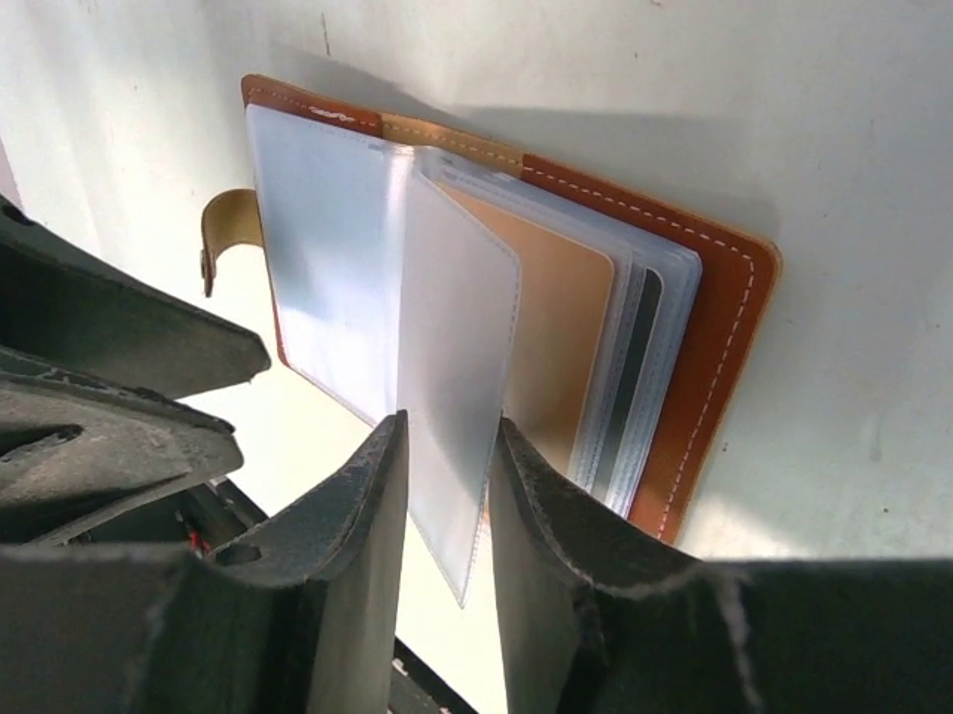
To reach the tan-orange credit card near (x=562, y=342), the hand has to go right.
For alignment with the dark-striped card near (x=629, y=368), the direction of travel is right.
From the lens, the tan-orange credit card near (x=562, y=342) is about 13.1 centimeters away.
